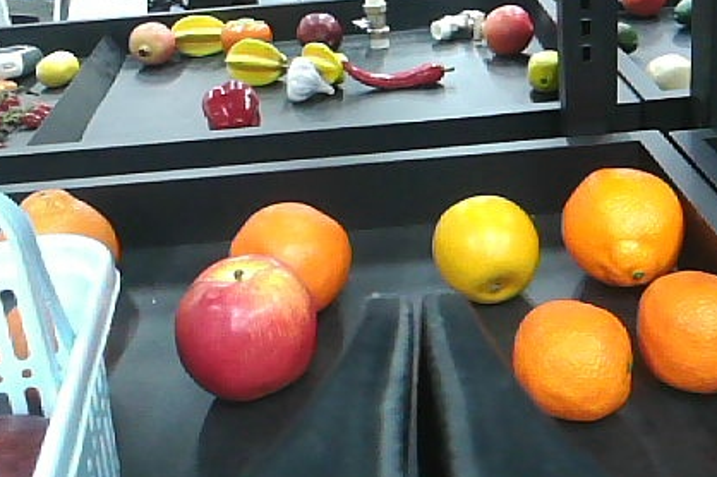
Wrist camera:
The gripper's maximum opening is 8 inches. Is the red apple too wide to go between the fingers? Answer yes or no. No
Which way, right or left, should the red apple be shifted to be centred horizontally in the image? Right
